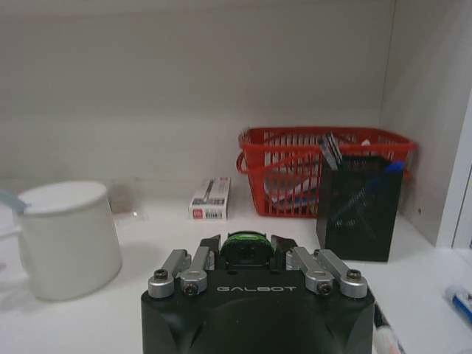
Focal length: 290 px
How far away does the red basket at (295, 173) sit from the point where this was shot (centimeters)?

~40.2 cm

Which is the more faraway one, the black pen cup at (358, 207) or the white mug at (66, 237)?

the black pen cup

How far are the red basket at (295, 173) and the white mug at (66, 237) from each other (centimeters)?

~28.5 cm

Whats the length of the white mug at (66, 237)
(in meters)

~0.123 m

